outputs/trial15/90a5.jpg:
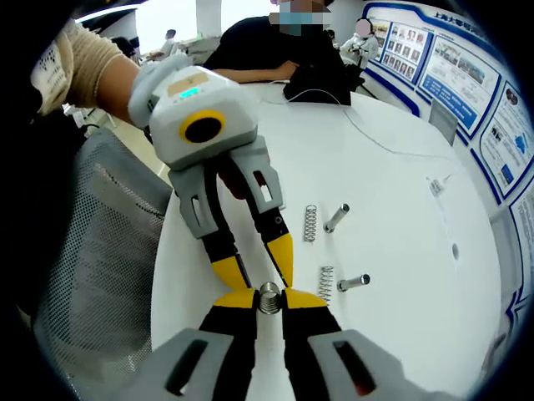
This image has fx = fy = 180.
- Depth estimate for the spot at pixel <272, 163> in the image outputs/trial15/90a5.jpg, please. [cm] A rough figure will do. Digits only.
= 30
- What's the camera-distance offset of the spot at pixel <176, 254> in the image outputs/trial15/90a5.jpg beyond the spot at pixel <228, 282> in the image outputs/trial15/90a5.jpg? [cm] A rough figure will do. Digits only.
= 8
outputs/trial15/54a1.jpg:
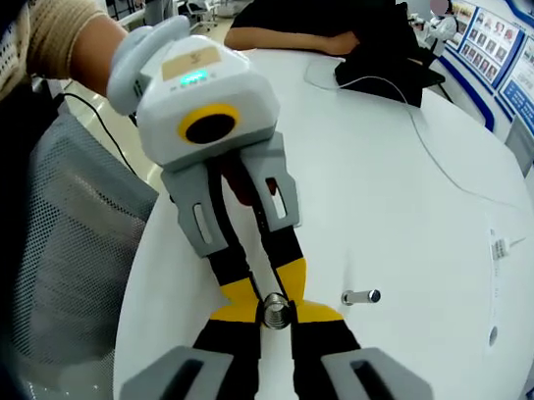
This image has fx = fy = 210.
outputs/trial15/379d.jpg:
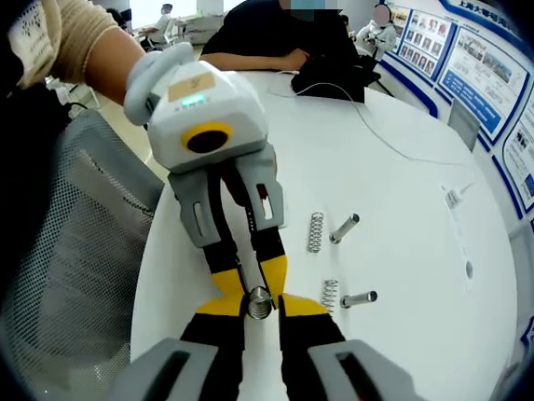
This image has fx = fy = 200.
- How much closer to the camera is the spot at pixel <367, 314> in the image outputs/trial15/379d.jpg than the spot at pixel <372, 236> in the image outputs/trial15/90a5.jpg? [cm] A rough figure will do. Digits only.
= 5
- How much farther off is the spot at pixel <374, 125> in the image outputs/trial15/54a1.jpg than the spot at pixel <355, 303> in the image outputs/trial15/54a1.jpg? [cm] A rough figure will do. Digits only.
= 15
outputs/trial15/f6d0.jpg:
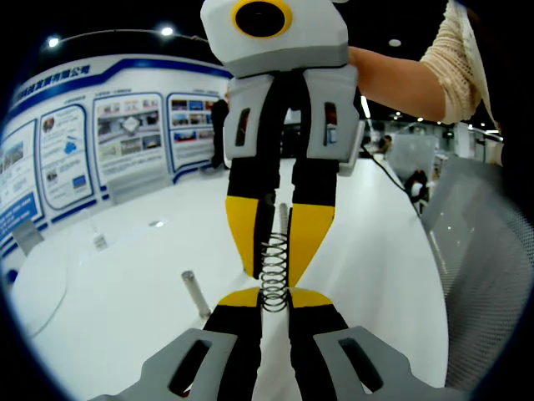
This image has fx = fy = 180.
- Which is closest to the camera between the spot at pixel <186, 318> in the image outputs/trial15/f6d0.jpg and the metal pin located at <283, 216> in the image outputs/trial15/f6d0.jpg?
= spot at pixel <186, 318> in the image outputs/trial15/f6d0.jpg
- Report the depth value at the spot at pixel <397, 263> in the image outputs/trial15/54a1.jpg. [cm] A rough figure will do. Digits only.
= 21
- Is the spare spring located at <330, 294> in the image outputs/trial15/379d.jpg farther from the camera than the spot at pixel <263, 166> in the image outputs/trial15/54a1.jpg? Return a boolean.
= true
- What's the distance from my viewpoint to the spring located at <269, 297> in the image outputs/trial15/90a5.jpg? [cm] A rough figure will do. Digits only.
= 11
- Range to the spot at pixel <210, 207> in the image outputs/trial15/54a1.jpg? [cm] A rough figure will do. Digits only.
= 13
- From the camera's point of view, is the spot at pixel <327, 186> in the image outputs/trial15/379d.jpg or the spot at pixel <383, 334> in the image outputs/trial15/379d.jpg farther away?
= spot at pixel <327, 186> in the image outputs/trial15/379d.jpg
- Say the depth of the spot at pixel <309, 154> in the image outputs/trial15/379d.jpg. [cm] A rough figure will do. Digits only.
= 33
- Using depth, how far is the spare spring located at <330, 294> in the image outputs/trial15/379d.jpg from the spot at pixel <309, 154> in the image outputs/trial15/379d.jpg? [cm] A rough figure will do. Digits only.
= 23
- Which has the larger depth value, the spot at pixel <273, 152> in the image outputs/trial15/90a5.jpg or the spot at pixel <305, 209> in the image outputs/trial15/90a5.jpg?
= spot at pixel <273, 152> in the image outputs/trial15/90a5.jpg
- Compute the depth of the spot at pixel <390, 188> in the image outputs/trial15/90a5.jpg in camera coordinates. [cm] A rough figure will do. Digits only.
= 29
